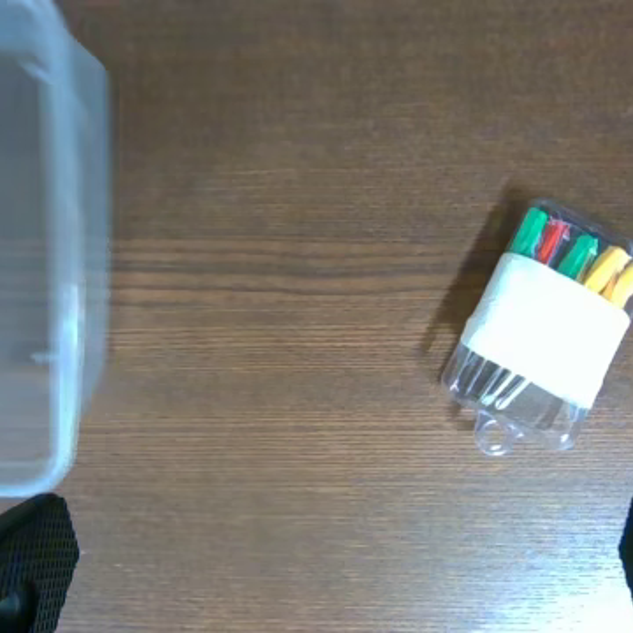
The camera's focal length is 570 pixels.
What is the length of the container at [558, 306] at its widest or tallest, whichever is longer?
13.3 centimetres

